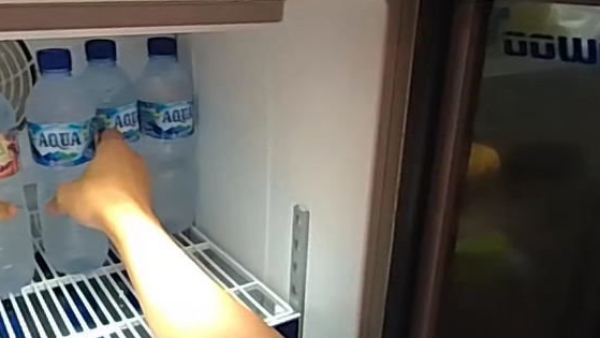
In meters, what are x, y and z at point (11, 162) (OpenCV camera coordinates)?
(-0.262, -0.006, 0.541)

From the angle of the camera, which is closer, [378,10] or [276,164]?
[378,10]

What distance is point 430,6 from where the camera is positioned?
39.6 cm

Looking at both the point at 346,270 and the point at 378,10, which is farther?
the point at 346,270

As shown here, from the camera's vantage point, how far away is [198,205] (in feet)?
2.42

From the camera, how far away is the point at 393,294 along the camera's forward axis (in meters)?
0.47

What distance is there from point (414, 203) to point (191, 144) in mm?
355

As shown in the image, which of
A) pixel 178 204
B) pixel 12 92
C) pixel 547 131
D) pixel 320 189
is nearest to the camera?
pixel 320 189

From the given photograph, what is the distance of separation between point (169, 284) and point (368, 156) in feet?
0.59

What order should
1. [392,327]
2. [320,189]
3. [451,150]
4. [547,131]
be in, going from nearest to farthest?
[451,150] < [392,327] < [320,189] < [547,131]

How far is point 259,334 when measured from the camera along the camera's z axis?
404 millimetres

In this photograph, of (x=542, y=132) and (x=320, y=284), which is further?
(x=542, y=132)

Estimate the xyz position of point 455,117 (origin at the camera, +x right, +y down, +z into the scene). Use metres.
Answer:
(0.104, -0.034, 0.420)

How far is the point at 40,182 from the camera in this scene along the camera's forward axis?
1.972 ft

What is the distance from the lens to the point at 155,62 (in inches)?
26.28

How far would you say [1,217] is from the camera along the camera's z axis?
530 mm

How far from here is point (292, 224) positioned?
0.57 m

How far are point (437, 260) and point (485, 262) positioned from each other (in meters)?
0.33

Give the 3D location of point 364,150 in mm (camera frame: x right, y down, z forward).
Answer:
(49, -14, 478)

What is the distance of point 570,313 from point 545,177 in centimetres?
19.7

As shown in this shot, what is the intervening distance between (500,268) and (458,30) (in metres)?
0.44

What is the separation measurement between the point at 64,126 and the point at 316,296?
0.28 metres

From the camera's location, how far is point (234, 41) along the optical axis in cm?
60.5
